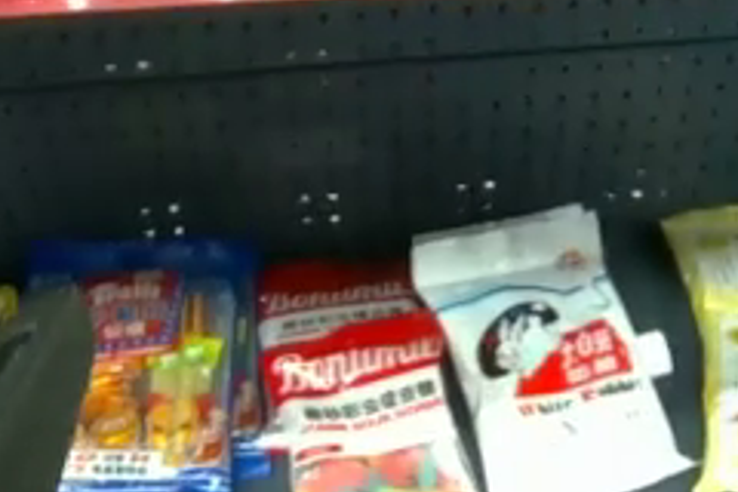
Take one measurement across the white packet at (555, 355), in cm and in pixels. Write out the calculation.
True span ≈ 12.4 cm
Edges: (463, 387), (632, 330)
Apparent span = √((632 − 463)² + (387 − 330)²) = 178 px
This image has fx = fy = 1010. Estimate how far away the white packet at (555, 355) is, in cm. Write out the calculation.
Distance = focal length × true span ÷ apparent span = 1010 × 12.4 ÷ 178 = 70.4 cm
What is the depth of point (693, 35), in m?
0.715
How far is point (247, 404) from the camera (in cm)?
68.3
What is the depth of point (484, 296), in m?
0.707
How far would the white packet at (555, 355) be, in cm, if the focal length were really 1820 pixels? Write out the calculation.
Distance = focal length × true span ÷ apparent span = 1820 × 12.4 ÷ 178 = 126.8 cm
